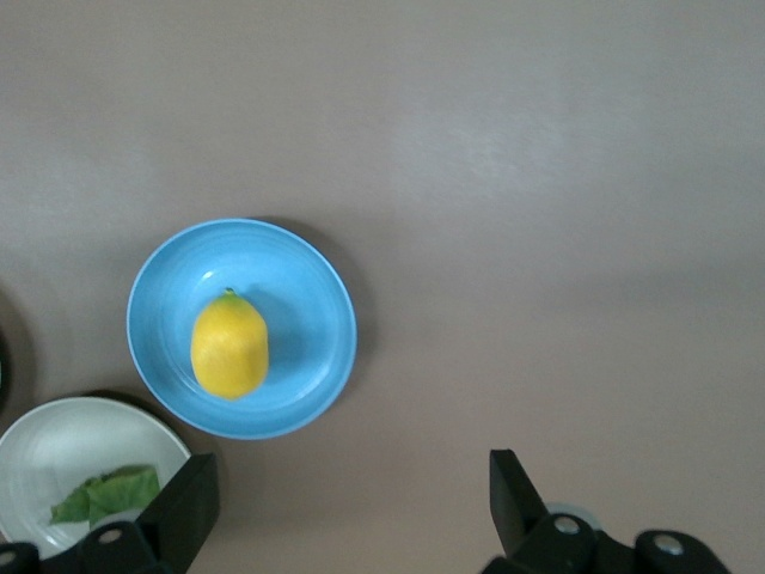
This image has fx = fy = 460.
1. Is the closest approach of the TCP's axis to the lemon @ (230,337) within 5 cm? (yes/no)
no
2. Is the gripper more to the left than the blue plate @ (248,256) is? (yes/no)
no
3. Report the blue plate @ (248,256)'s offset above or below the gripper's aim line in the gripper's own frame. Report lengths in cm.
up by 6.0 cm
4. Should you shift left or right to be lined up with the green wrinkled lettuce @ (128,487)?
left
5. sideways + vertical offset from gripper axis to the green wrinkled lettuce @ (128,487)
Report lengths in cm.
left by 22.2 cm; down by 15.1 cm
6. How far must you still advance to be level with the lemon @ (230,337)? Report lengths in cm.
19.4 cm
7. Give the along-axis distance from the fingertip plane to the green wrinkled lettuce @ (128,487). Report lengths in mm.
243 mm
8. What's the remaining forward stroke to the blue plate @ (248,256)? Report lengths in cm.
24.7 cm
